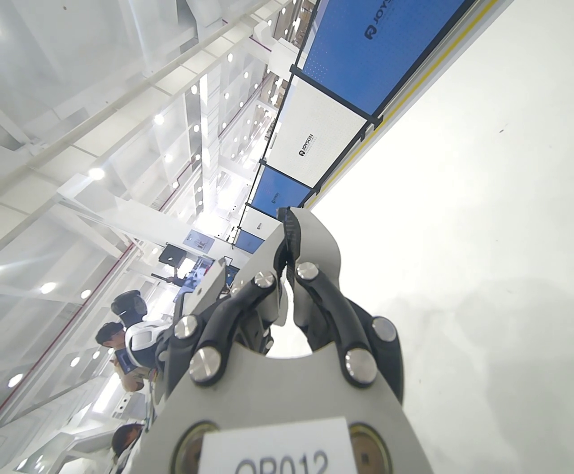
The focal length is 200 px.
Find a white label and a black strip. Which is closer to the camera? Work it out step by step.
White label: at (317, 446), depth ~ 4.5 cm
Black strip: at (332, 94), depth ~ 100.2 cm
Comparison: 4.5 < 100.2
Closer: white label
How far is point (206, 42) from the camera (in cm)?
369.8
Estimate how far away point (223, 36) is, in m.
3.871
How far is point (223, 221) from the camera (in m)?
5.697
